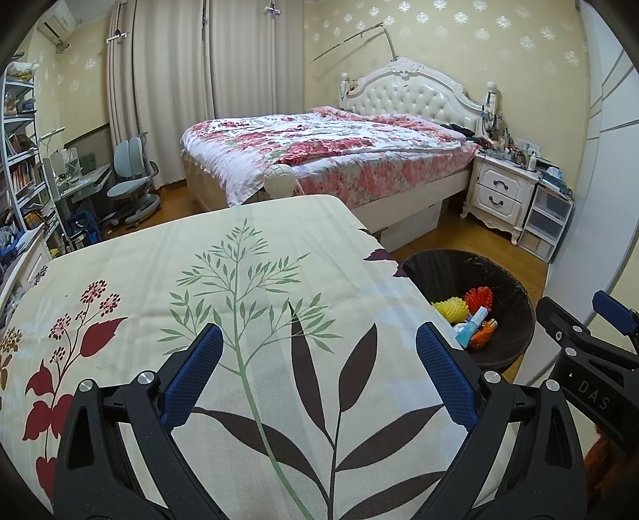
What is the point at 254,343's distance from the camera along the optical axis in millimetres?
214

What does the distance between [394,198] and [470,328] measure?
2.791 feet

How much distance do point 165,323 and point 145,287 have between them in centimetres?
8.4

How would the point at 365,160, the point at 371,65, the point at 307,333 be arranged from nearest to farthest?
the point at 307,333 → the point at 365,160 → the point at 371,65

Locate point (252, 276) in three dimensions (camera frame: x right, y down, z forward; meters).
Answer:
(-0.082, 0.022, 0.290)

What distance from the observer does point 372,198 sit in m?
0.990

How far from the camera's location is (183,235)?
37.3cm

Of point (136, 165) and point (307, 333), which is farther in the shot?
point (136, 165)

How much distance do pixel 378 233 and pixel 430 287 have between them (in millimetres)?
815

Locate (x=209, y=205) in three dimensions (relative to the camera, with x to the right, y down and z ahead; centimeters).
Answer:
(-82.8, -39.7, 167.3)

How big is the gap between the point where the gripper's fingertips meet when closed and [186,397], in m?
0.079

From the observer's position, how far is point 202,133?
1502mm

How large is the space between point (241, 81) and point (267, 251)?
9.942 feet

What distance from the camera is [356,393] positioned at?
0.579 feet

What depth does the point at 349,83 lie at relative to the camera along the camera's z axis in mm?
2530

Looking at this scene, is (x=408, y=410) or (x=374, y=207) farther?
(x=374, y=207)

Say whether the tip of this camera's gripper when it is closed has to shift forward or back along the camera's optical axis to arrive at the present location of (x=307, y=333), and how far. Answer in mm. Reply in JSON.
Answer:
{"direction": "forward", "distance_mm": 95}

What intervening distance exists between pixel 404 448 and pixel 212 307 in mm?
230

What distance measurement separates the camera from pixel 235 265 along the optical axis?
308 millimetres

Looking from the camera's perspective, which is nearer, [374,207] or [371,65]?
[374,207]

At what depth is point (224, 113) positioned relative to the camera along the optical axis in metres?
2.416

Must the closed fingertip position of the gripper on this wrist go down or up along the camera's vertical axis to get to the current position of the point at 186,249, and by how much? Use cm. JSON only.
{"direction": "up", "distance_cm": 4.9}

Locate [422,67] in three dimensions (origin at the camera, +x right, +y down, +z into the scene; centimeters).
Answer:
(99.8, -185.9, 171.6)

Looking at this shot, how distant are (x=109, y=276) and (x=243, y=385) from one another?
30.3 centimetres

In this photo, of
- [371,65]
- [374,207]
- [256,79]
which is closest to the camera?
[374,207]

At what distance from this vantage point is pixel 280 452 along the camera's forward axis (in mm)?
135

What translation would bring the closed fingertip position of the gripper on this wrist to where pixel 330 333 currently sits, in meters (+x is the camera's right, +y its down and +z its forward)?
(0.010, 0.036, 0.095)
